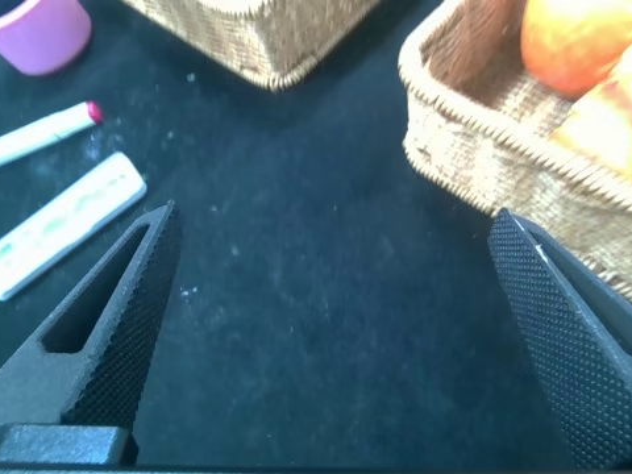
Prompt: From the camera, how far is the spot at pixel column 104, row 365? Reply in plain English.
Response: Around 7.7cm.

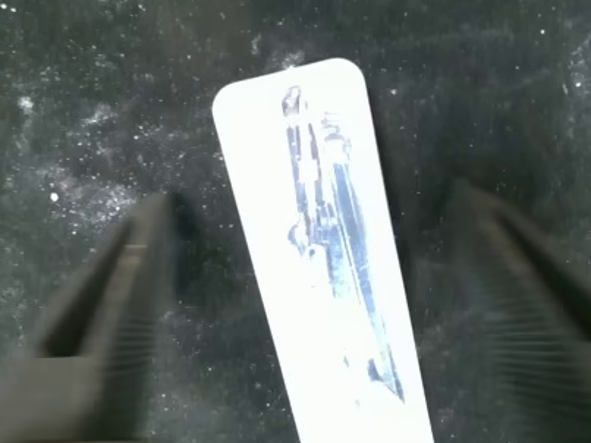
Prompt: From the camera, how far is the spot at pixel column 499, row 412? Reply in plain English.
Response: Around 14.7cm.

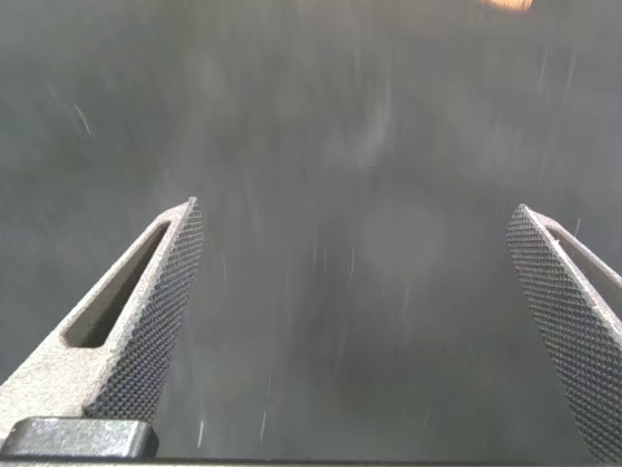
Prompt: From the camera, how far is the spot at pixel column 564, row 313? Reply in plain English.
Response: Around 10.1cm.

